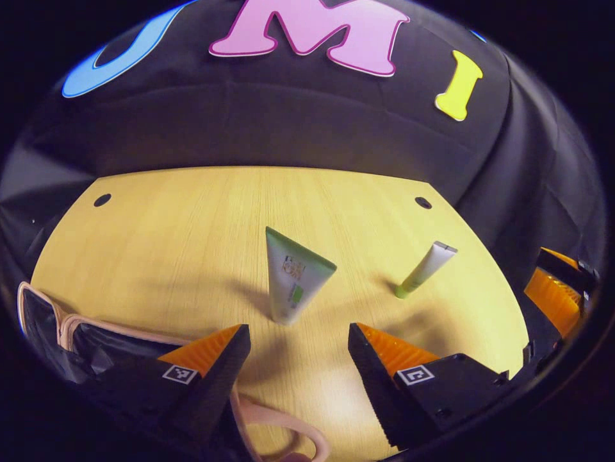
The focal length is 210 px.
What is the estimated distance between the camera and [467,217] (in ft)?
2.131

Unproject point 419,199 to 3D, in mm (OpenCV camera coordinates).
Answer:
(316, -99, 509)

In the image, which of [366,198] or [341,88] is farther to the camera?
[366,198]

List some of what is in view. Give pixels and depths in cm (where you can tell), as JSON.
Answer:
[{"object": "suitcase", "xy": [76, 337]}, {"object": "green cap", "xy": [403, 292], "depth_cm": 26.6}, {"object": "wooden table", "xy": [179, 231], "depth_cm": 30.3}]

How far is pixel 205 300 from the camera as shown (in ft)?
0.737

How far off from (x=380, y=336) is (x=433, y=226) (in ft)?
1.360

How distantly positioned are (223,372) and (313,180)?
0.464 m

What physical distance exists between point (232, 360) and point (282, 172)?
467mm

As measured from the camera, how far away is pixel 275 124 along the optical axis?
37.4cm

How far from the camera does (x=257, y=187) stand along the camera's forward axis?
1.395ft

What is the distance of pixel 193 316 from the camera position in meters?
0.204

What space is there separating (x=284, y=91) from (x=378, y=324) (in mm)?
470

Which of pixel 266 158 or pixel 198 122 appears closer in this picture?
pixel 198 122

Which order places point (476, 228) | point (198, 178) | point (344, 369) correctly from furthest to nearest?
point (476, 228) → point (198, 178) → point (344, 369)

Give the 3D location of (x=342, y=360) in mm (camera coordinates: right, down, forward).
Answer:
(42, 170, 191)

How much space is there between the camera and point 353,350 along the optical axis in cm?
11.9

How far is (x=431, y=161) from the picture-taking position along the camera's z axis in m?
0.494

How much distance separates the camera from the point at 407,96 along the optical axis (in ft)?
1.063
